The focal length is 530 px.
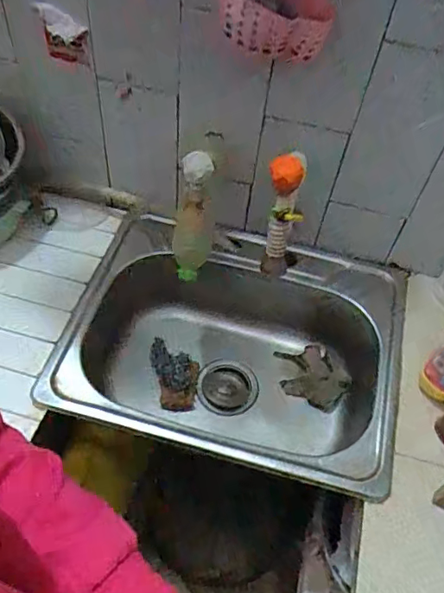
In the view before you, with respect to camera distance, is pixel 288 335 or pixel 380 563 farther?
pixel 288 335

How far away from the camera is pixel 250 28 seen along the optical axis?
0.633m

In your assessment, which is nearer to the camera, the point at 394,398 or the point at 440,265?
the point at 394,398

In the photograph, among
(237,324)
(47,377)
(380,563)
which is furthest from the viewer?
(237,324)

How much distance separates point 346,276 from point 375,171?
7.35 inches

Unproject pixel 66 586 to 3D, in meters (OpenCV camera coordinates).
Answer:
(-0.101, 0.189, 0.335)

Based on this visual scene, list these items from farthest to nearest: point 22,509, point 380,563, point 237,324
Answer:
point 237,324, point 380,563, point 22,509

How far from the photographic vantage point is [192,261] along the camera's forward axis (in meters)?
0.927

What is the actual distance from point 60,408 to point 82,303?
0.590 ft

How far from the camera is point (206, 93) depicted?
2.531 feet

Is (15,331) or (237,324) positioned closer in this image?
(15,331)

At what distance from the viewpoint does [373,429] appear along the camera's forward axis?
28.96 inches

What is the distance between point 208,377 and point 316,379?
7.47 inches

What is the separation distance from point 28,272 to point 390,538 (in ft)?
2.197

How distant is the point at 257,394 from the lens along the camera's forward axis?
921 mm

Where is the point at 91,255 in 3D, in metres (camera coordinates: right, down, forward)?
(-0.226, -0.070, 0.913)

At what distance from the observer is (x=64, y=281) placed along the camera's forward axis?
0.875 metres

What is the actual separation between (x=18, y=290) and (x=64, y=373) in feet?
0.573

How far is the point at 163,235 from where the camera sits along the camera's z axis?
904 mm

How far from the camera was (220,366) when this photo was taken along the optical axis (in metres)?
0.941

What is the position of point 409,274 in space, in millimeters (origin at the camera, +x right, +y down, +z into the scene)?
(317, -36, 896)

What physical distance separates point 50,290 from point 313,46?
530mm

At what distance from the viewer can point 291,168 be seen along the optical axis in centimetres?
67.5
